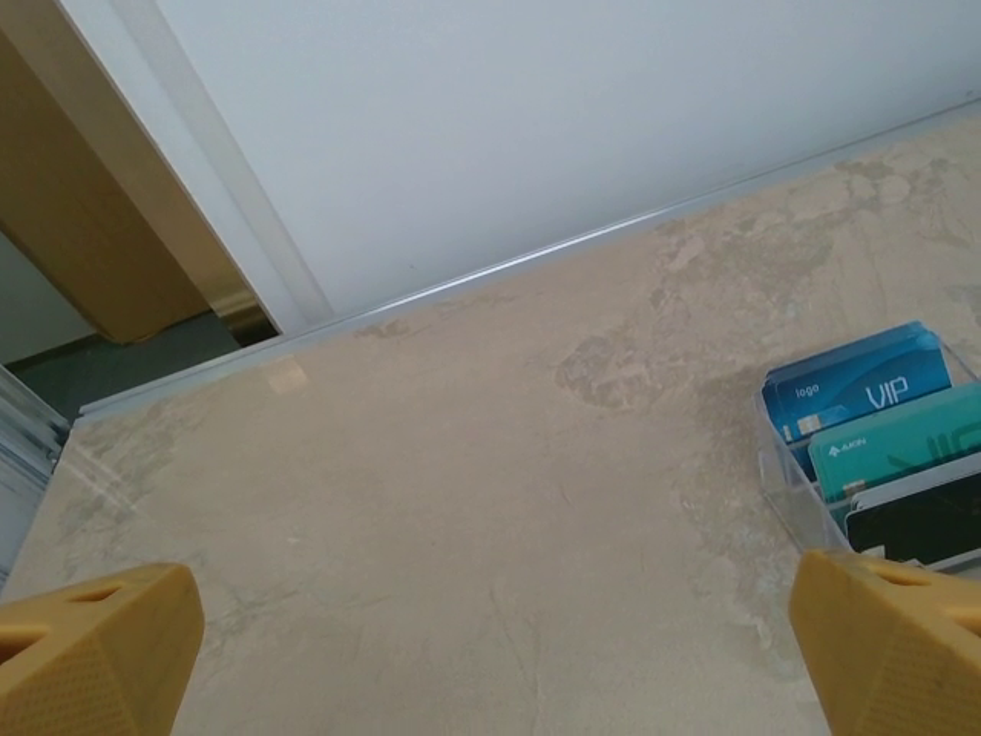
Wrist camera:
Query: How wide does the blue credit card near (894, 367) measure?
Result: Approximately 3.7 cm
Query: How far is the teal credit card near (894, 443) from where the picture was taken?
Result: Approximately 28.7 cm
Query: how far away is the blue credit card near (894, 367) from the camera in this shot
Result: Approximately 30.4 cm
